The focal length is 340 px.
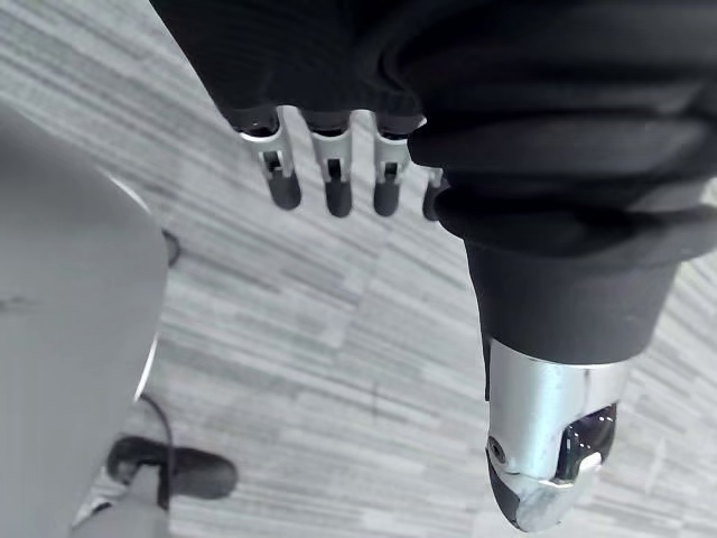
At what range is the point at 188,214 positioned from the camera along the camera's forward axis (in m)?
0.503

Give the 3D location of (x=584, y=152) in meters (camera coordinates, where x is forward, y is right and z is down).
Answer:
(0.057, 0.036, -0.021)

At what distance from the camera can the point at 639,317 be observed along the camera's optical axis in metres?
0.090

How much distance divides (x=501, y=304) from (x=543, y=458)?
69mm

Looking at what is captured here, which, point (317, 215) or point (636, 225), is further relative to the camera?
point (317, 215)

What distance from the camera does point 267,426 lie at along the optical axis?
57.2 centimetres

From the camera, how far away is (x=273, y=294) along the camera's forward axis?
1.841 ft

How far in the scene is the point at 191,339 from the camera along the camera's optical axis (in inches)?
20.32

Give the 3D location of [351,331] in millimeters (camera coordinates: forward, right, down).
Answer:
(622, -34, 96)

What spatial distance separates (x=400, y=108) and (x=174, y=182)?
20.00 inches

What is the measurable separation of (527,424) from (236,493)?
23.71 inches

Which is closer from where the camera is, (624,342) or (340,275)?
(624,342)

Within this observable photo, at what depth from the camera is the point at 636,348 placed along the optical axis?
10.1 centimetres

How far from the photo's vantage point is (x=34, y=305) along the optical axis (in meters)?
0.131

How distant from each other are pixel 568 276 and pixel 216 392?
570 millimetres

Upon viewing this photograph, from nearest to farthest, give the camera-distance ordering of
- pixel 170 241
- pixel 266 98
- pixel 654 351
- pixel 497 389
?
pixel 266 98
pixel 497 389
pixel 170 241
pixel 654 351

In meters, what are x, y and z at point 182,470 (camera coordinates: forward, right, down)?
(0.520, -0.292, 0.296)

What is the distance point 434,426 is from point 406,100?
72.9 cm

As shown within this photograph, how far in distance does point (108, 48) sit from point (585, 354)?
25.17 inches

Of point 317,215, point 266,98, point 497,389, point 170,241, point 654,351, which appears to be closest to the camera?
point 266,98

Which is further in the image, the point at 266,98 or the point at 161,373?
the point at 161,373

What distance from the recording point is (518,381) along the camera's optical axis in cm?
11.3

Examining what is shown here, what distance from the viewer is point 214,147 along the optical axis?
50.9 centimetres
